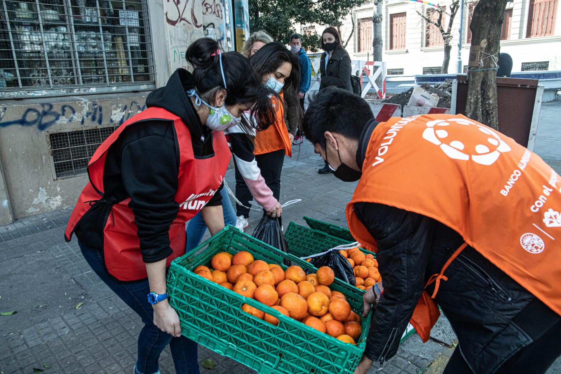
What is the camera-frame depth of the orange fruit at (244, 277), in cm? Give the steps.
Edge pixels: (235, 278), (253, 276)
Physical size parallel to the image plane ≈ 8.6 cm
Apparent size = sqrt((253 - 235)^2 + (278 - 276)^2) = 18 px
Focal length ≈ 410 px
Distance = focal length * physical size / apparent size = 410 * 8.6 / 18 = 195.9 cm
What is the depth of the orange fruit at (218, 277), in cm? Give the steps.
Edge pixels: (212, 276), (227, 276)
Physical size parallel to the image plane ≈ 6.8 cm
Apparent size = 227 - 212 = 15 px
Distance = focal length * physical size / apparent size = 410 * 6.8 / 15 = 185.9 cm
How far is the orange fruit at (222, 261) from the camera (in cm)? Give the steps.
Edge pixels: (211, 261), (231, 261)
Physical size parallel to the image plane ≈ 10.0 cm
Apparent size = 231 - 211 = 20 px
Distance = focal length * physical size / apparent size = 410 * 10.0 / 20 = 205.0 cm
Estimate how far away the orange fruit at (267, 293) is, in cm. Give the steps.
Edge pixels: (254, 294), (278, 294)
Physical size parallel to the image plane ≈ 10.5 cm
Apparent size = 278 - 254 = 24 px
Distance = focal length * physical size / apparent size = 410 * 10.5 / 24 = 179.4 cm
